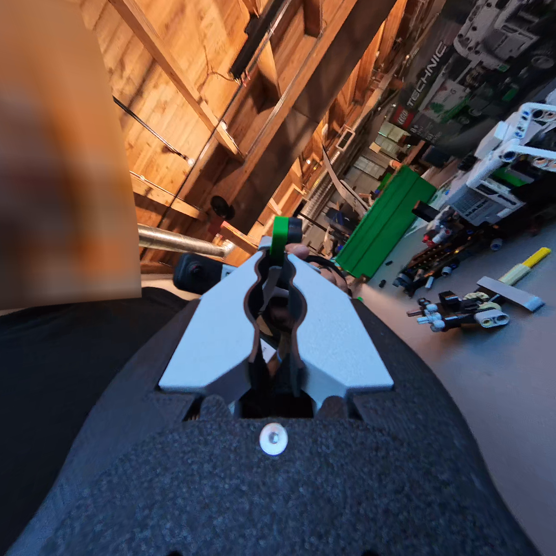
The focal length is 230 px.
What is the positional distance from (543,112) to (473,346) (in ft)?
0.589

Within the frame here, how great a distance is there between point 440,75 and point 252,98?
14.413 ft

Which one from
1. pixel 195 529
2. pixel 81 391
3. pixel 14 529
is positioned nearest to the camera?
pixel 195 529

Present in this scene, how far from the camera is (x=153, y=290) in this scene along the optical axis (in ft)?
1.332

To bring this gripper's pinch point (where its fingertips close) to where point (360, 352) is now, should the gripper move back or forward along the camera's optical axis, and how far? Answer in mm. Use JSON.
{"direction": "back", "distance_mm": 79}

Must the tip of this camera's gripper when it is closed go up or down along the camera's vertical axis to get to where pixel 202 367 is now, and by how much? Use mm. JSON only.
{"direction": "down", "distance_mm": 41}

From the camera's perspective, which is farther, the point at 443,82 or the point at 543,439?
the point at 443,82

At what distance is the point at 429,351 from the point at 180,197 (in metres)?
4.230

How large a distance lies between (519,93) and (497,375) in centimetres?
49.6

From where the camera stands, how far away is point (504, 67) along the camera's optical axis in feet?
1.172

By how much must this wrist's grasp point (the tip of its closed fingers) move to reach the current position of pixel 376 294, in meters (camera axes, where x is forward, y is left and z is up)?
(0.319, -0.199, -0.049)

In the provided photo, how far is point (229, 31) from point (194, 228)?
9.151ft

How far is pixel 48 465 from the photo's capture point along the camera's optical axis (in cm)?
17.3

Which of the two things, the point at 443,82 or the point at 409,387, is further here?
the point at 443,82

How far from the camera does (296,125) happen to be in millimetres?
4198

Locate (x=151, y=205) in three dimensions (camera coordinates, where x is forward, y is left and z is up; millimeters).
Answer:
(3402, 1843, 1058)

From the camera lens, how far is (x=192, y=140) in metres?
3.358

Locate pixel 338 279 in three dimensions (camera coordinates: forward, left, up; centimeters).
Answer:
(26.4, -6.9, -0.1)

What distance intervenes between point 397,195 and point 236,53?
12.652ft

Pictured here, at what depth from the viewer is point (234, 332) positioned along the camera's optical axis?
0.080 metres

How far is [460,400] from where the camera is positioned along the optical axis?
0.145 metres

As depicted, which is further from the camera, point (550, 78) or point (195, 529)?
point (550, 78)

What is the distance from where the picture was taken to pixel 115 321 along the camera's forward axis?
0.300 meters

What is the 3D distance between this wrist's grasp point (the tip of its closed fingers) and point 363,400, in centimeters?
10.6

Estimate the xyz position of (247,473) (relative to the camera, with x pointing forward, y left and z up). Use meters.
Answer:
(0.045, 0.006, -0.037)

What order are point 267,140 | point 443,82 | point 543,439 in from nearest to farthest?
1. point 543,439
2. point 443,82
3. point 267,140

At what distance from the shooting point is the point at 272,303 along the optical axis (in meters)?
0.206
